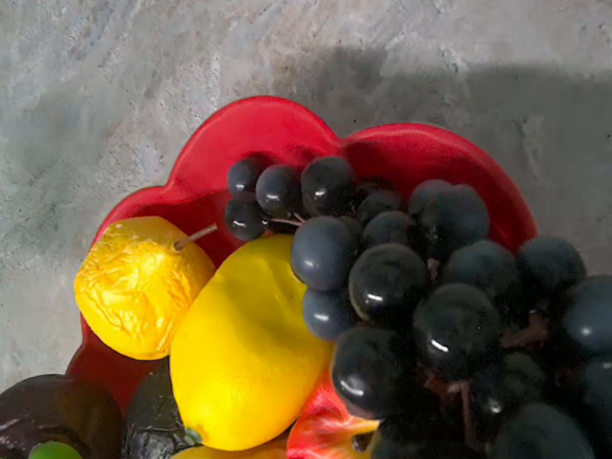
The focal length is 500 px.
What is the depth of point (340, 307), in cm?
13.9
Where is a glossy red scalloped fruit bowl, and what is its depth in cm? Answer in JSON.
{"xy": [268, 126], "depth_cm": 19.4}
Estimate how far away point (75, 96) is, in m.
0.337
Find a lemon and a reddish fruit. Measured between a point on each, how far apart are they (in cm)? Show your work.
Lemon: pixel (249, 357), depth ≈ 16.4 cm
Reddish fruit: pixel (328, 444), depth ≈ 14.9 cm
Gap in the image plane ≈ 3.4 cm
Depth gap = 16.4 - 14.9 = 1.5 cm
Straight-line distance = sqrt(gap in the image plane^2 + depth gap^2) = sqrt(3.4^2 + 1.5^2) = 3.7 cm
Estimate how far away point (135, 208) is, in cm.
22.6
